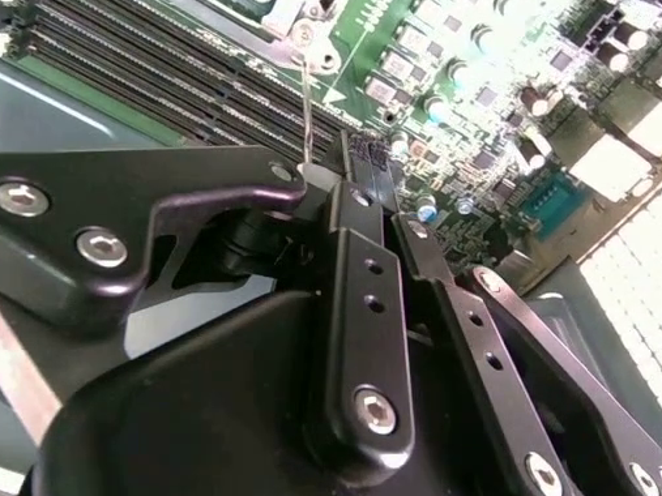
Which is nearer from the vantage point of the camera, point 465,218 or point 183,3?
point 183,3

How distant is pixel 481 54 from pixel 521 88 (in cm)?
2.1

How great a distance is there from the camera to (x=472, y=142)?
0.211 metres

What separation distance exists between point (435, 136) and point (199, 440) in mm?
173

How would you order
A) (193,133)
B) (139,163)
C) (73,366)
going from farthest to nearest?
(193,133) > (139,163) > (73,366)

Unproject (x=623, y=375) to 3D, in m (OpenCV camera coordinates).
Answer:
(0.090, 0.039, 0.160)

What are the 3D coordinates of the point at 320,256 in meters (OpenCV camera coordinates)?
(-0.002, 0.002, 0.109)

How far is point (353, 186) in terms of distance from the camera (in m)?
0.134

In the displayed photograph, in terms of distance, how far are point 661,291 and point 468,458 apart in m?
0.118

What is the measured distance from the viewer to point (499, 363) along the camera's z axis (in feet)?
0.312

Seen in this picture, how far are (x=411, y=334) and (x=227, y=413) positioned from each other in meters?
0.048

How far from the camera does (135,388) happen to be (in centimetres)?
6.2

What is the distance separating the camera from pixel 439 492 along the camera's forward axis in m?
0.072

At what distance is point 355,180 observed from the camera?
14.4 cm

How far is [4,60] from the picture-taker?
0.195m

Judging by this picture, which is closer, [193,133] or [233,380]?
[233,380]

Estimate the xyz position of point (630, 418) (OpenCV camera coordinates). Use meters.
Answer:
(0.061, 0.035, 0.106)

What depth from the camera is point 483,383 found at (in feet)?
0.282

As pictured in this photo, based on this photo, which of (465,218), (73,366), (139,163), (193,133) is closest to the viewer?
(73,366)

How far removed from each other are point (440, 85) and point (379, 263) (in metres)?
0.118

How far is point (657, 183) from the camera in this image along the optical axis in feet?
0.597

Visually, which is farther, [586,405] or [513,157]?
[513,157]
